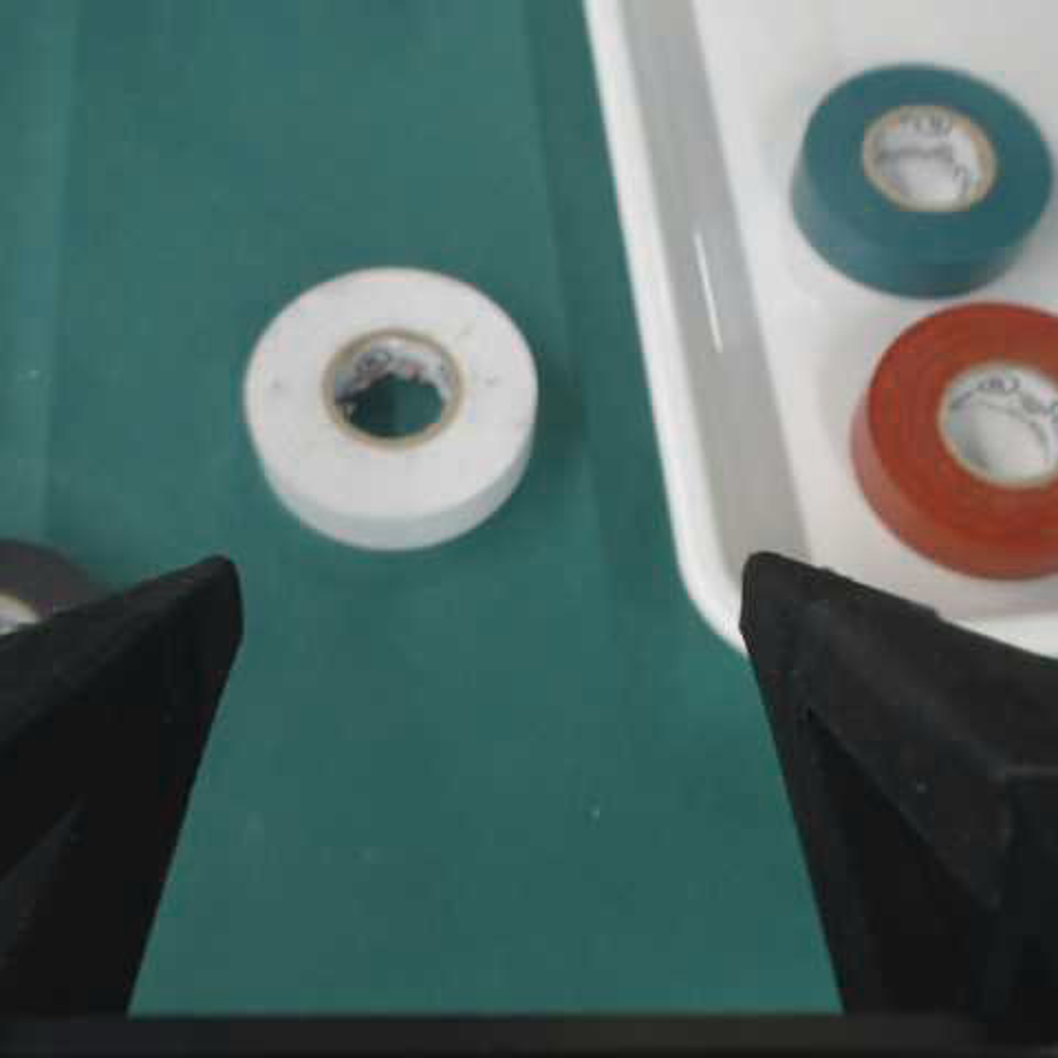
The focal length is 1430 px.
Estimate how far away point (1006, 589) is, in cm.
36.3
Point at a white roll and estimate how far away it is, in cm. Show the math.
Position in the image: (386, 494)
Endpoints: (245, 408), (534, 408)
Apparent span = 534 - 245 = 289 px
Physical span ≈ 7.4 cm
Depth = focal length × physical span / apparent span = 1430 × 7.4 / 289 = 36.6 cm
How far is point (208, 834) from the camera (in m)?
0.338
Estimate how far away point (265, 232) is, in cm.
41.2
